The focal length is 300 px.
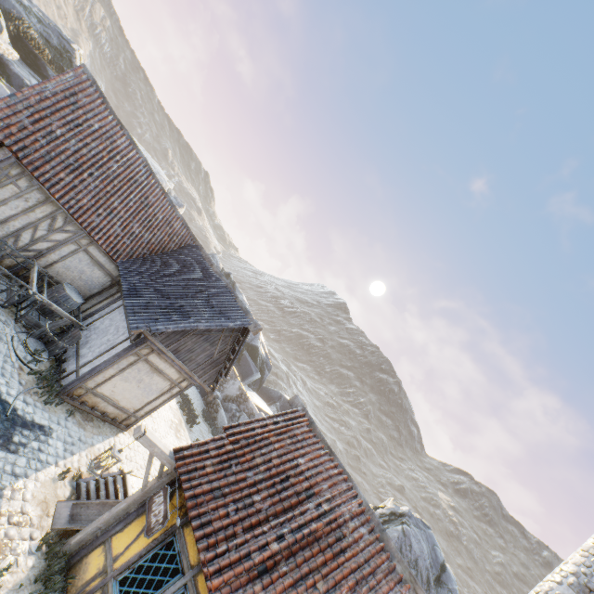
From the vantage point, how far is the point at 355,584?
5.69 meters

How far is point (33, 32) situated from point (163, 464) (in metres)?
31.7

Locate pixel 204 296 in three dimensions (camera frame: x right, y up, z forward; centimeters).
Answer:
(-351, 2, 1130)

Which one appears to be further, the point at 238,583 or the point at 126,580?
the point at 126,580

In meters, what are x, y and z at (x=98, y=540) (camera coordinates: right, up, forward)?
(-4.10, -5.04, 6.14)

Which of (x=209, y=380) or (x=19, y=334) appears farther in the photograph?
(x=209, y=380)

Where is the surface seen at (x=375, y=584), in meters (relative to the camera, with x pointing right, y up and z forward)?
(1.52, -5.58, 5.77)

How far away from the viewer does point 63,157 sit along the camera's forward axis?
972 centimetres

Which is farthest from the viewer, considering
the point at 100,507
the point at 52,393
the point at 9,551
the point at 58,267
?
the point at 58,267

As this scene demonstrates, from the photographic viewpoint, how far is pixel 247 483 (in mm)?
6562

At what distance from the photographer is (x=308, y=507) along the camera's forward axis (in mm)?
6449

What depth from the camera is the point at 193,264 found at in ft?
44.0

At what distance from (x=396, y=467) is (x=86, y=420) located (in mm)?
84700

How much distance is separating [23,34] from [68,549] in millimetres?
31878

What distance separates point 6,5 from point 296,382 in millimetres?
62009

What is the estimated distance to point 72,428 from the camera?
8.64 m

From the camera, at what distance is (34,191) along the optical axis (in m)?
9.27

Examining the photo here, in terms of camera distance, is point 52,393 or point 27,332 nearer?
point 52,393

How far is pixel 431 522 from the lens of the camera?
63.4 metres

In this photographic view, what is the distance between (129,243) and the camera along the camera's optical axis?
472 inches

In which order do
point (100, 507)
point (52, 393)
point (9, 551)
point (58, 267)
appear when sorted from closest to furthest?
point (9, 551)
point (100, 507)
point (52, 393)
point (58, 267)

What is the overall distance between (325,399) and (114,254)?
236ft

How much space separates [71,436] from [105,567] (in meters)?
3.94
